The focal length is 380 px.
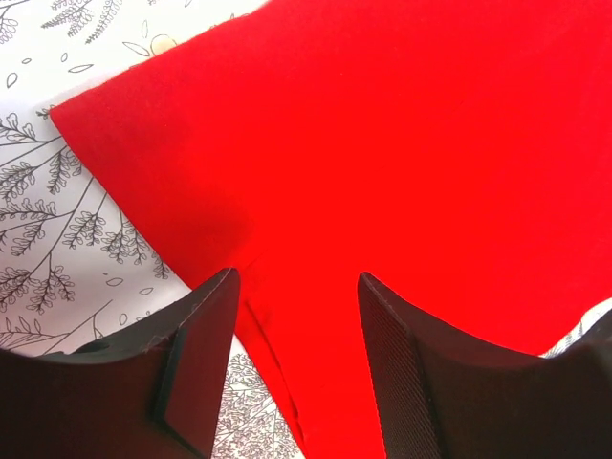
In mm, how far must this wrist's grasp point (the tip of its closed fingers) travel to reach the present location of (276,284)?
66

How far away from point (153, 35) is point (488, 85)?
0.194 metres

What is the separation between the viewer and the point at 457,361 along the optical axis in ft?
0.200

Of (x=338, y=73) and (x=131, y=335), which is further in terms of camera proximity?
(x=338, y=73)

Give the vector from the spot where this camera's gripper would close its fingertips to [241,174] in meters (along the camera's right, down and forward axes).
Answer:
(-0.026, -0.046, 0.034)

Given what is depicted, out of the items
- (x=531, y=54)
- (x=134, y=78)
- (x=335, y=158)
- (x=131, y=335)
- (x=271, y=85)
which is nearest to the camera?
(x=131, y=335)

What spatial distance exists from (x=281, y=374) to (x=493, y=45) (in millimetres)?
239

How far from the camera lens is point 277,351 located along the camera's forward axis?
0.752 feet

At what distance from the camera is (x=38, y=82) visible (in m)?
0.141

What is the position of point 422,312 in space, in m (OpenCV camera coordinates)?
(0.033, 0.021, 0.099)

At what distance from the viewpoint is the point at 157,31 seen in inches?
5.97

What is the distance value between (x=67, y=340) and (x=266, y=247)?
10.5 cm

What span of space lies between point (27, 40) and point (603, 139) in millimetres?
382

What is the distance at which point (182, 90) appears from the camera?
0.521 ft

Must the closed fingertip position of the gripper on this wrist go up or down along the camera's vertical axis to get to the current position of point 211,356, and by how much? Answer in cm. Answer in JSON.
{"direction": "down", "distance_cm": 1.8}

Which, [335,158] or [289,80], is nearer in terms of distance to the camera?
[289,80]

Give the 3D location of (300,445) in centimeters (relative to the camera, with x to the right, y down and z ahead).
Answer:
(0.2, 15.0, 26.4)

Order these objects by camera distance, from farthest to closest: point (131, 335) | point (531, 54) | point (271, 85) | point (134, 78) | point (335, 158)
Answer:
point (531, 54) → point (335, 158) → point (271, 85) → point (134, 78) → point (131, 335)

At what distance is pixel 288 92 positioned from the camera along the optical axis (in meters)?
0.179

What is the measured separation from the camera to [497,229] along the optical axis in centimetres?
27.9

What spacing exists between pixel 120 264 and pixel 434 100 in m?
0.190

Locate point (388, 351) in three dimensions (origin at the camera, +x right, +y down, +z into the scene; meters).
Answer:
(0.023, 0.030, 0.096)

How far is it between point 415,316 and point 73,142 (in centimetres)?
14.4

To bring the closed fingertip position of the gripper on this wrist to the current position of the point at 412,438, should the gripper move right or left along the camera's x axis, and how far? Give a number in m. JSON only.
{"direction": "right", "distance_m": 0.025}

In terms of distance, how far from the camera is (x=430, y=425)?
66mm

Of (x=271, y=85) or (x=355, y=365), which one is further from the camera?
(x=355, y=365)

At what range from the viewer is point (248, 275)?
204 mm
